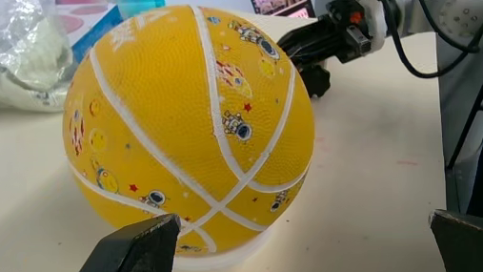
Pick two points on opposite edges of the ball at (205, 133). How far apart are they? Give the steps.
True size ~ 14.4 cm
Edge pixels: (74, 75), (304, 178)
Apparent size = sqrt((304 - 74)**2 + (178 - 75)**2) = 252 px
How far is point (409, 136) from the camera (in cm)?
42.2
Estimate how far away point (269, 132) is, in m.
0.20
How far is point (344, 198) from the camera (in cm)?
34.1
